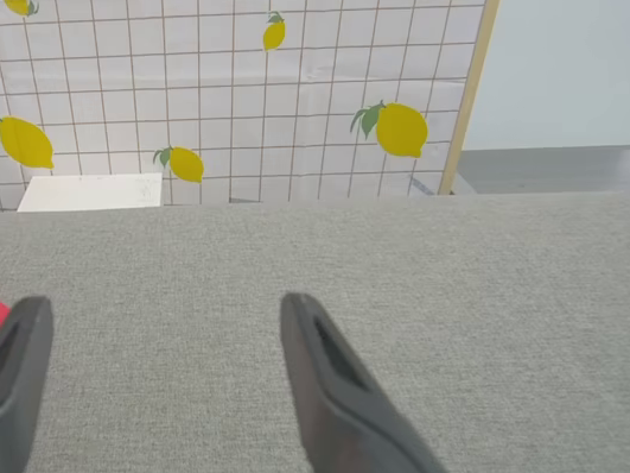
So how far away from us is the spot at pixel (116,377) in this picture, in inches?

Looks like 10.7 in.

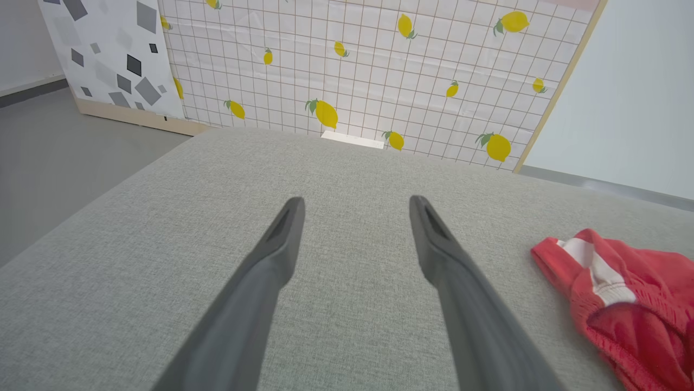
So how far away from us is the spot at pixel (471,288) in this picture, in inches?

Looks like 2.6 in.

